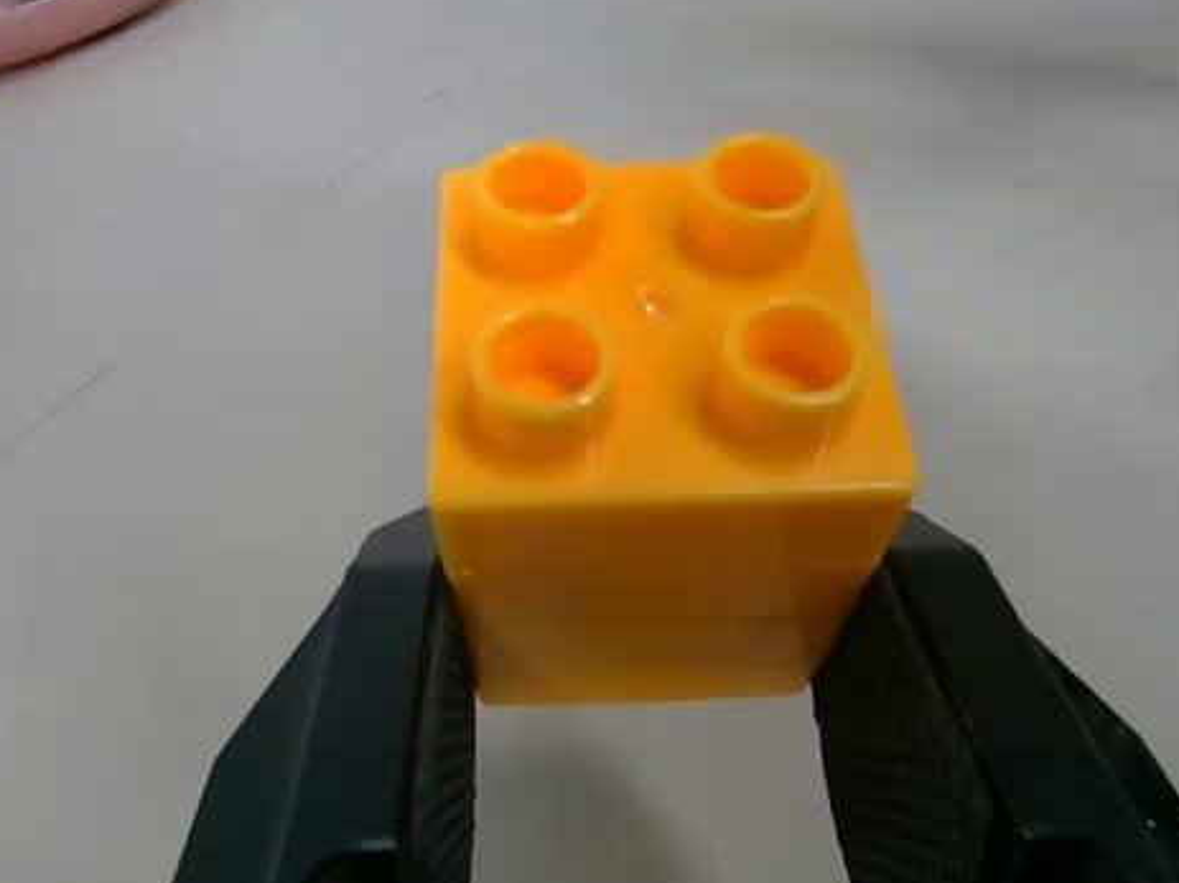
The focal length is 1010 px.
Query: How much jaw opening does the orange-yellow cube @ column 673, row 449 require?
Result: 0.034 m.
Query: I'm curious how long the orange-yellow cube @ column 673, row 449 is.
Result: 0.048 m.
Query: Estimate the distance between the camera and the orange-yellow cube @ column 673, row 449.
Result: 0.071 m.
